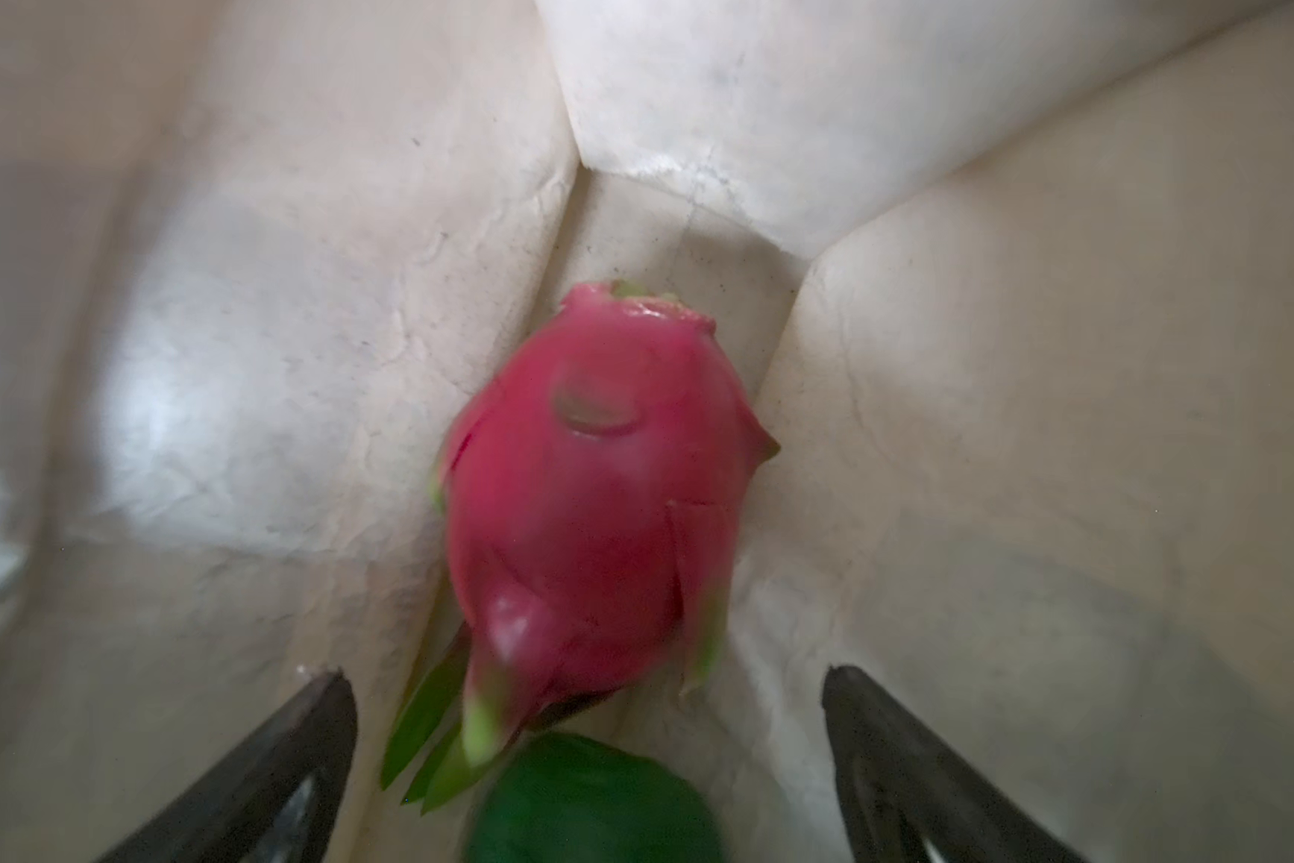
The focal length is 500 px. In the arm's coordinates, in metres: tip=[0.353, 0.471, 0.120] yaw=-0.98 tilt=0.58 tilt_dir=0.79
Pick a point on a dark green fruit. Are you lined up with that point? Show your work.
Dark green fruit: at (647, 811)
Where the gripper would land: (595, 657)
Error right in the image ~ 0.012 m
Error up in the image ~ -0.047 m
Image right, in the arm's axes = (cos(yaw), sin(yaw)) = (cos(-0.98), sin(-0.98)) = (0.557, -0.830)
Image up, in the arm's axes = (-sin(yaw), cos(yaw)) = (0.830, 0.557)
Move = error right * image right + error up * image up = 0.012 * (0.557, -0.830) + (-0.047) * (0.830, 0.557) = (-0.032, -0.036) m
Goal = tip + move = (0.353, 0.471) + (-0.032, -0.036) = (0.321, 0.435) m
Length of the move = sqrt((-0.032)**2 + (-0.036)**2) = 0.048 m
Lined up (within 0.02 m)? 0.048 >= 0.02, so no
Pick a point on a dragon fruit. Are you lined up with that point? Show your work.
Dragon fruit: at (607, 447)
Where the gripper would land: (595, 657)
Error right in the image ~ 0.004 m
Error up in the image ~ 0.044 m
Image right, in the arm's axes = (cos(yaw), sin(yaw)) = (cos(-0.98), sin(-0.98)) = (0.557, -0.830)
Image up, in the arm's axes = (-sin(yaw), cos(yaw)) = (0.830, 0.557)
Move = error right * image right + error up * image up = 0.004 * (0.557, -0.830) + 0.044 * (0.830, 0.557) = (0.039, 0.021) m
Goal = tip + move = (0.353, 0.471) + (0.039, 0.021) = (0.392, 0.492) m
Length of the move = sqrt(0.039**2 + 0.021**2) = 0.044 m
Lined up (within 0.02 m)? 0.044 >= 0.02, so no
